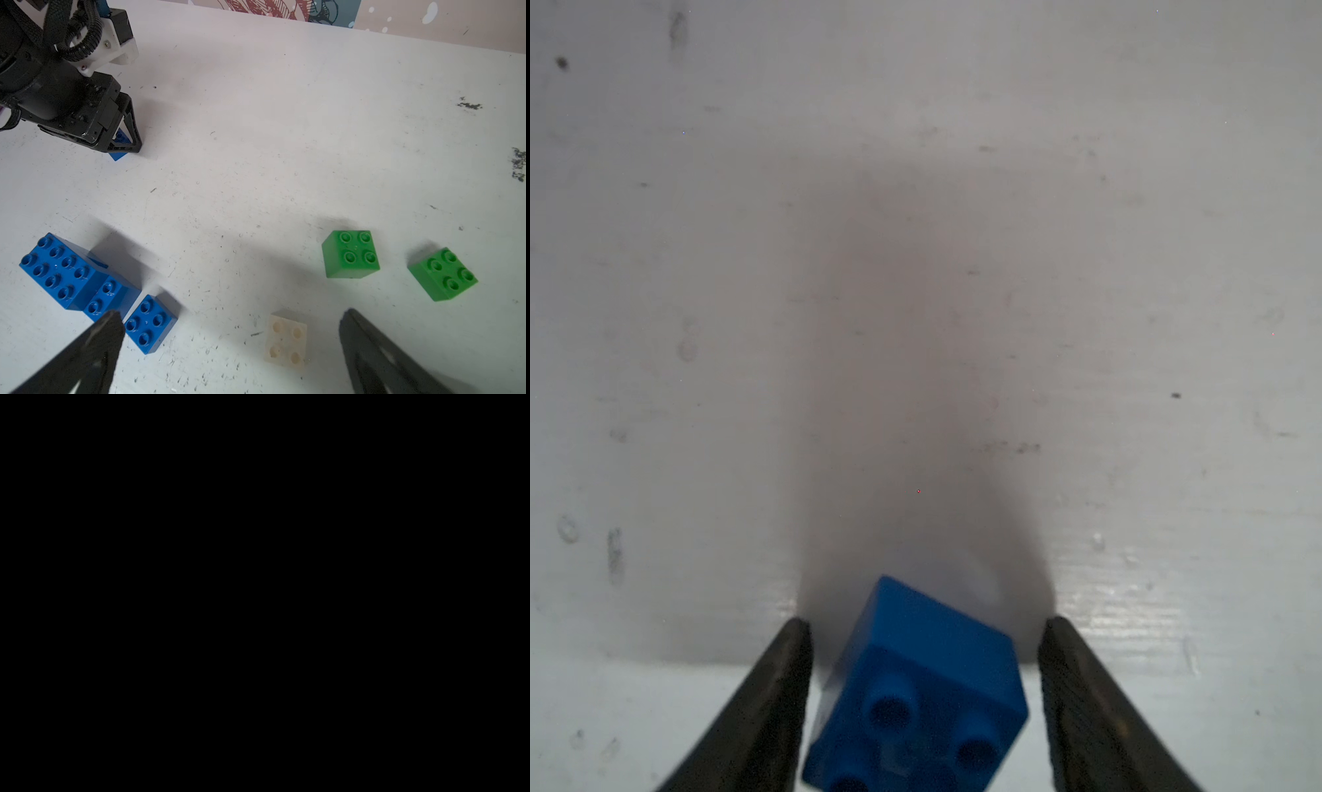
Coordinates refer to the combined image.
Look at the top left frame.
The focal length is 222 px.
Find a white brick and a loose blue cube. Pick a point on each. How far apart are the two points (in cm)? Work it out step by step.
White brick: pixel (286, 339), depth ≈ 17.7 cm
Loose blue cube: pixel (150, 322), depth ≈ 19.2 cm
Difference across the image ≈ 11.4 cm
Depth difference = 19.2 - 17.7 = 1.5 cm
Straight-line distance = √(difference across the image² + depth difference²) = √(11.4² + 1.5²) = 11.5 cm
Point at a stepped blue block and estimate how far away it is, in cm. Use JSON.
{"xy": [61, 269], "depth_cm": 18.1}
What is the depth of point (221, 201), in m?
0.264
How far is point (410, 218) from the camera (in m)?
0.236
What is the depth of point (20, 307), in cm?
22.5
